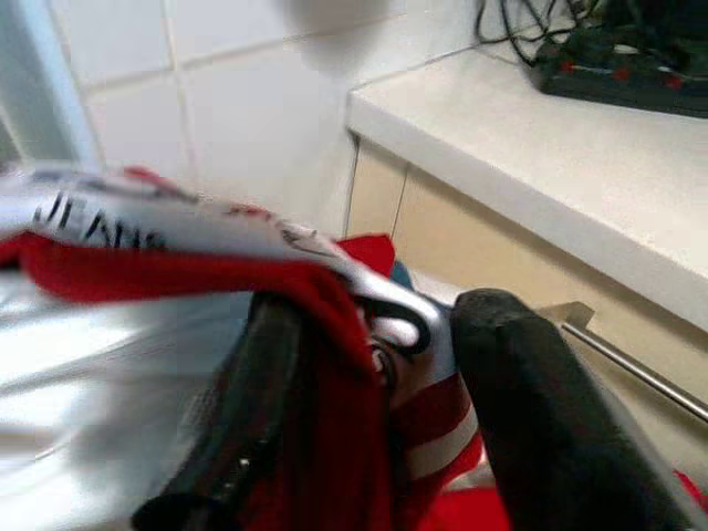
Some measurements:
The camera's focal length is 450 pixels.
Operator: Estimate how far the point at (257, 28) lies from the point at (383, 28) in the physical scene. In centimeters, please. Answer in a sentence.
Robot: My estimate is 13.0 cm.
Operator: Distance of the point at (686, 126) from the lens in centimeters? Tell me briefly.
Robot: Approximately 42.0 cm.
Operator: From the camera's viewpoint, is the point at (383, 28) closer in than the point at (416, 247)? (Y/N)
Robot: Y
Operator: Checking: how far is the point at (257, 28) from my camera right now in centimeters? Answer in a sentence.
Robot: The camera is 28.2 cm from the point at (257, 28).
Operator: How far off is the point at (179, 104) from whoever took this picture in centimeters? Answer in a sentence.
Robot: I'd say 27.2 cm.
